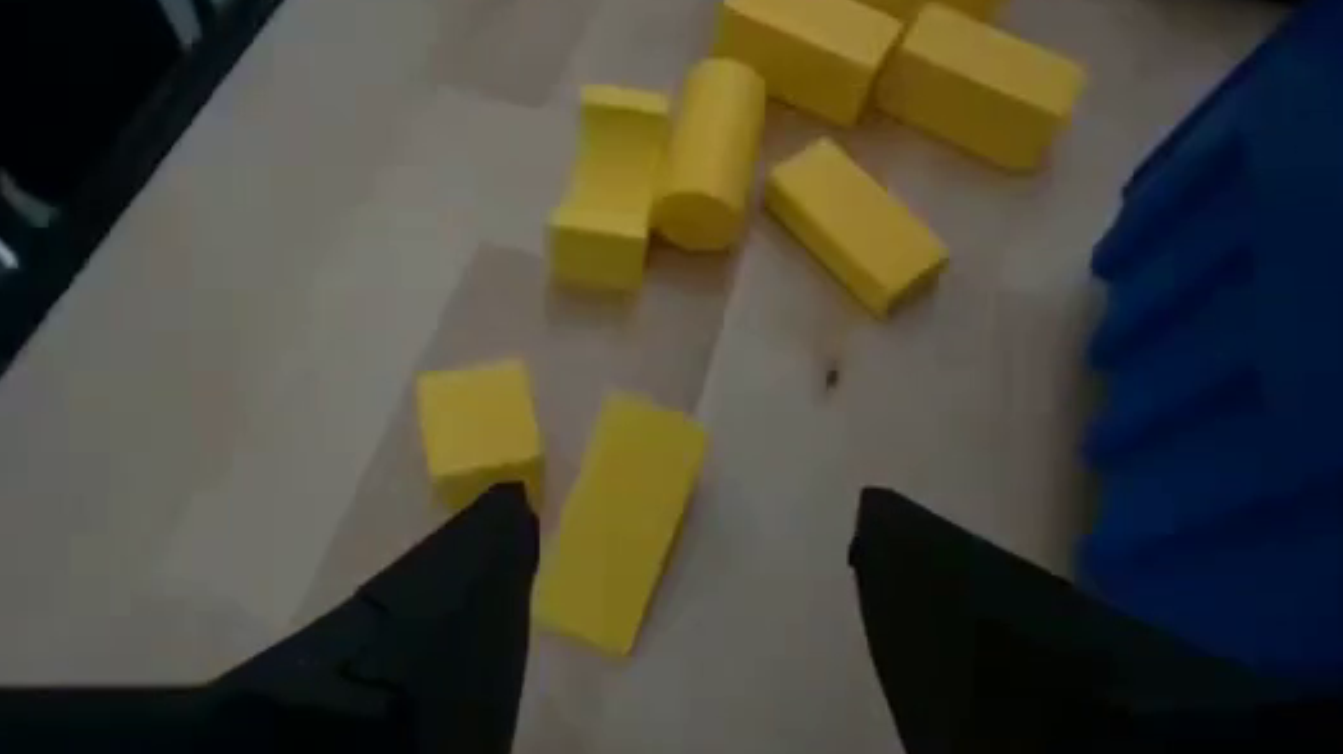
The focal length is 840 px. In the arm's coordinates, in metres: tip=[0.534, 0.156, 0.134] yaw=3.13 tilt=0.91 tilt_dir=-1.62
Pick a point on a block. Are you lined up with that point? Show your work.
Block: pixel (617, 520)
Spot straight below the gripper: (626, 706)
Gap right in the image: about -0.004 m
Gap up in the image: about 0.044 m
Image right, in the arm's axes = (cos(yaw), sin(yaw)) = (cos(3.13), sin(3.13)) = (-1.000, 0.012)
Image up, in the arm's axes = (-sin(yaw), cos(yaw)) = (-0.012, -1.000)
Move = gap right * image right + gap up * image up = -0.004 * (-1.000, 0.012) + 0.044 * (-0.012, -1.000) = (0.003, -0.044) m
Target = tip + move = (0.534, 0.156) + (0.003, -0.044) = (0.537, 0.112) m
Distance to move = sqrt(0.003^2 + (-0.044)^2) = 0.044 m
Lined up (within 0.02 m)? 0.044 >= 0.02, so no
